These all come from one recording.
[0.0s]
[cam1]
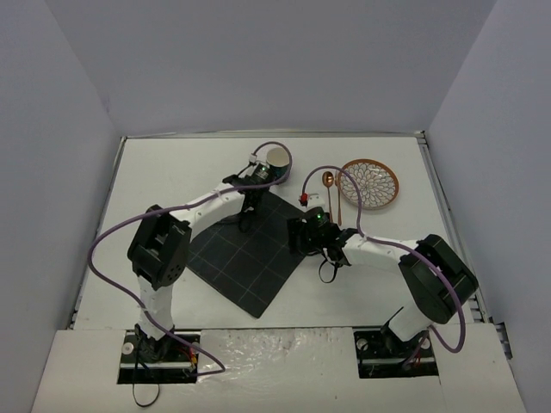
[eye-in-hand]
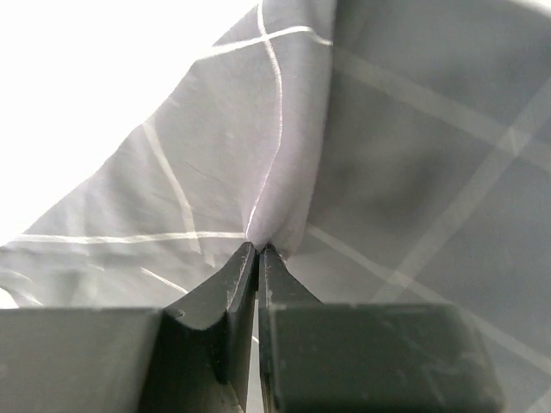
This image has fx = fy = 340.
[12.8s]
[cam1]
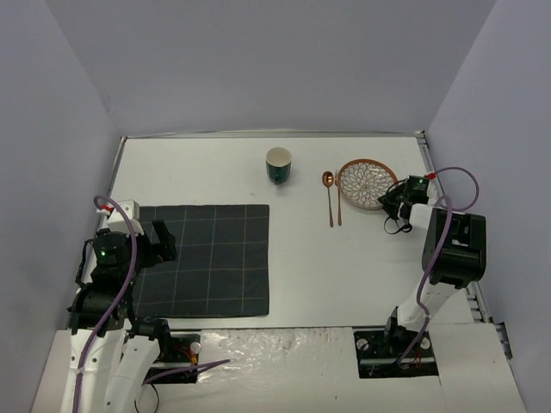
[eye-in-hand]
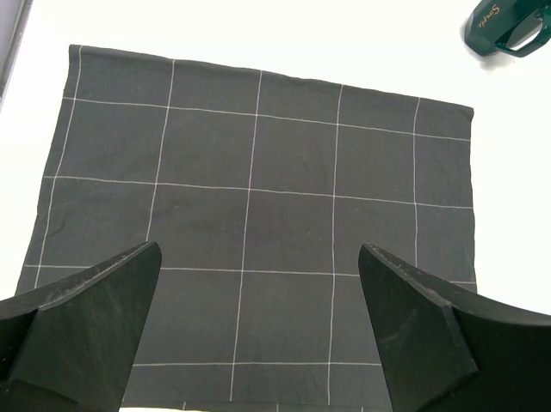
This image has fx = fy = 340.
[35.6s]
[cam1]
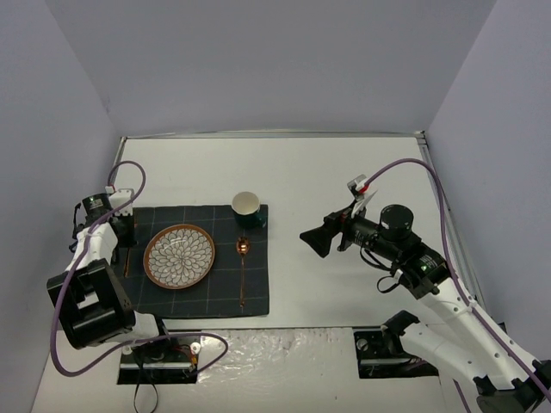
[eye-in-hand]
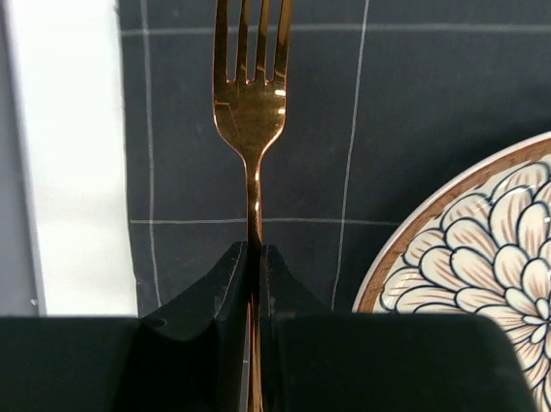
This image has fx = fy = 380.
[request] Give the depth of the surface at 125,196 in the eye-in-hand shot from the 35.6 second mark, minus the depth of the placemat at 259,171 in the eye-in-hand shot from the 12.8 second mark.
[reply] -17 centimetres
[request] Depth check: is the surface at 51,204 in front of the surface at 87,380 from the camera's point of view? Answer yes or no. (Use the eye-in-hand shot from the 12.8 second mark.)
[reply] no
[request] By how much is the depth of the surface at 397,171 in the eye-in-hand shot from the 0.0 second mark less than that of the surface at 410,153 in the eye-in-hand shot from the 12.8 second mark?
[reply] 22 centimetres
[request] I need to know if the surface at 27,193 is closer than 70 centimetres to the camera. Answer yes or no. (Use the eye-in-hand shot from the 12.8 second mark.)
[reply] yes
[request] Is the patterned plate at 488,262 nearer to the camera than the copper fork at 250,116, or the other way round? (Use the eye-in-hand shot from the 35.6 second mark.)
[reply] the copper fork
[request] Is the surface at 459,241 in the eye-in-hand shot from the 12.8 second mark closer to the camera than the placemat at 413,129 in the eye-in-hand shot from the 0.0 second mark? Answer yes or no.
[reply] no
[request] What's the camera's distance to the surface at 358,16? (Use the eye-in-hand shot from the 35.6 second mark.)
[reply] around 16 centimetres
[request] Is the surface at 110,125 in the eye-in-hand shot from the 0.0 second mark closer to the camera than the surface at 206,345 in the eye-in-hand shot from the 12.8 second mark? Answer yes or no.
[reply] yes
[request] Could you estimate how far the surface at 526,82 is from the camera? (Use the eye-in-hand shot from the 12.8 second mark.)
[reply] around 45 centimetres
